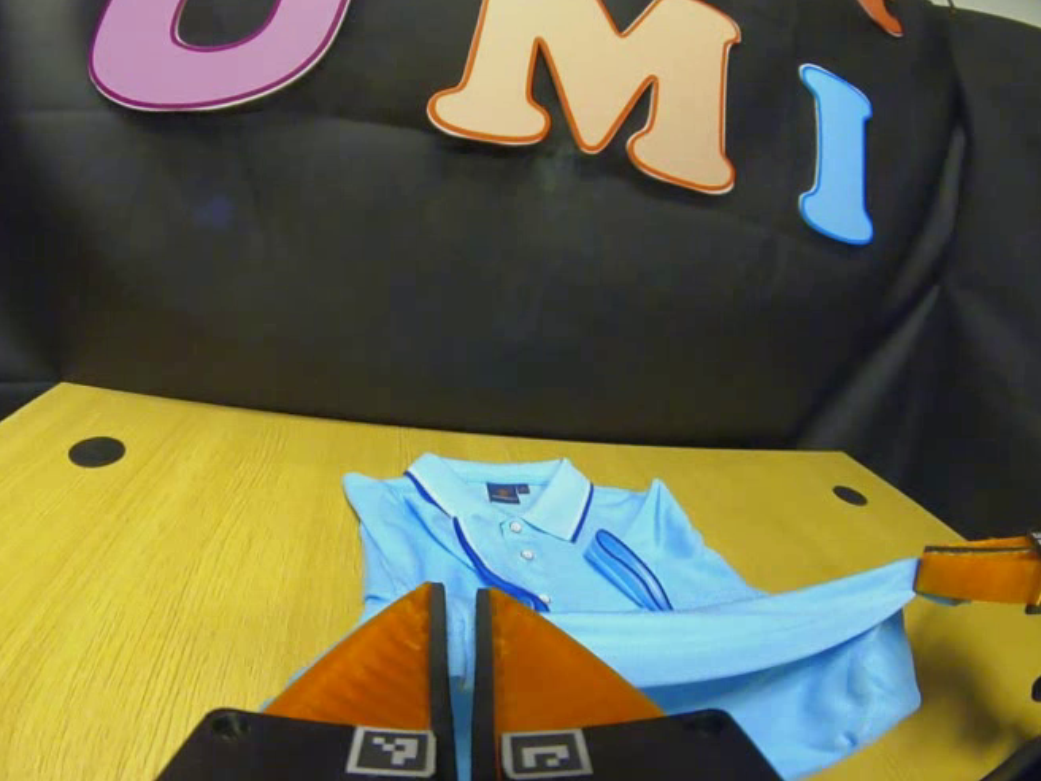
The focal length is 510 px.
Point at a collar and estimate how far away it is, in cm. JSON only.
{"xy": [448, 480], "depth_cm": 42.5}
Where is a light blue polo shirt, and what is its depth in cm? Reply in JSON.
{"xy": [575, 559], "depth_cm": 34.9}
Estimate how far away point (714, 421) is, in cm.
58.2
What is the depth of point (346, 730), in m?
0.065
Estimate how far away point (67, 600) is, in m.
0.207
